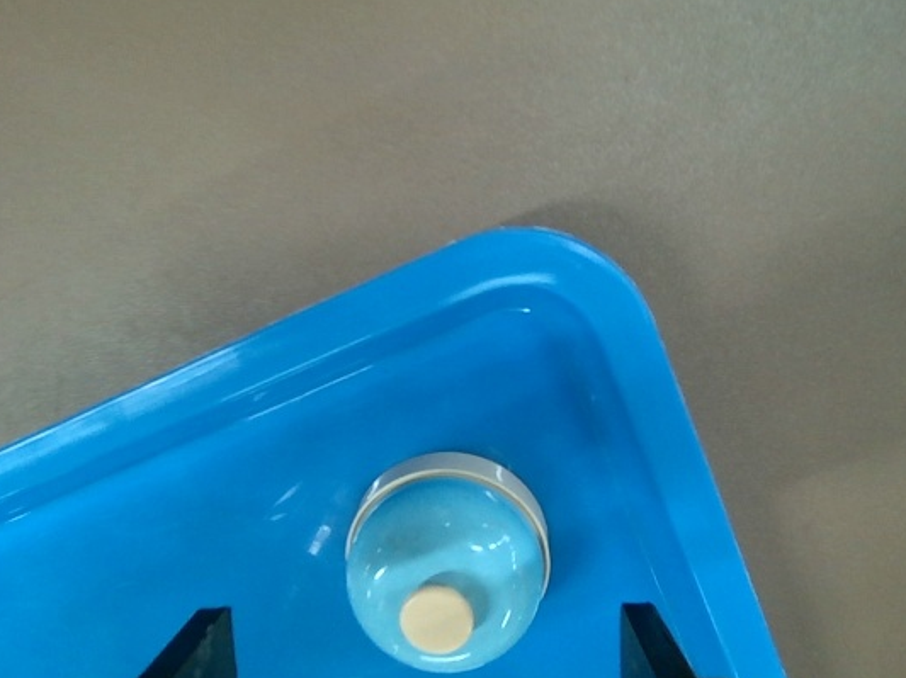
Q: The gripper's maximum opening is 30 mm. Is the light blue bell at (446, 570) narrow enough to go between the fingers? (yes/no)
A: no
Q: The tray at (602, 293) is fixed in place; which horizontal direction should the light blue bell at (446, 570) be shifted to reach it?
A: right
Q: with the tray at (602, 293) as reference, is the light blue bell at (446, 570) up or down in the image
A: down
